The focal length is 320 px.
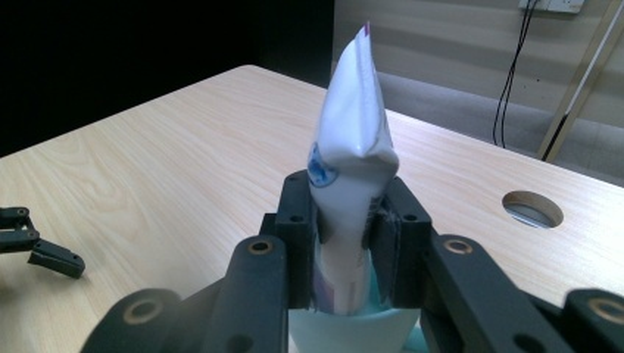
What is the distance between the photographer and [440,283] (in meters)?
0.065

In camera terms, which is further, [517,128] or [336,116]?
[517,128]

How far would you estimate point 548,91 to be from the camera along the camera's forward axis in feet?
4.048

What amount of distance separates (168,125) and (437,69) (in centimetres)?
132.6

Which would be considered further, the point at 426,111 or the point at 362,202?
the point at 426,111

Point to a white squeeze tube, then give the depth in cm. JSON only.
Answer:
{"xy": [352, 147], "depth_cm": 7.4}

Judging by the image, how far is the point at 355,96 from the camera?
75mm

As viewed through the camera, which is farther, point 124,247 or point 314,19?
point 314,19

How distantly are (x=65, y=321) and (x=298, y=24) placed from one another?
125.9 centimetres

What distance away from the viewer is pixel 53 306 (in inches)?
10.08

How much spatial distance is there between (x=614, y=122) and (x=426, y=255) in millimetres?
1547

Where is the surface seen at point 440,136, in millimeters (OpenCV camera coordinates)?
(167, -52, 414)

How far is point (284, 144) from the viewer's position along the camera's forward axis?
1.381 feet

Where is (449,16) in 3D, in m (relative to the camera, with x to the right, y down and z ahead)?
(0.569, -0.657, 1.309)

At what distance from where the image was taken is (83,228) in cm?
32.4

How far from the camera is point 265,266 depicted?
0.210ft

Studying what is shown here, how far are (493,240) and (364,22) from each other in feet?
5.005

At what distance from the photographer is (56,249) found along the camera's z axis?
262 millimetres
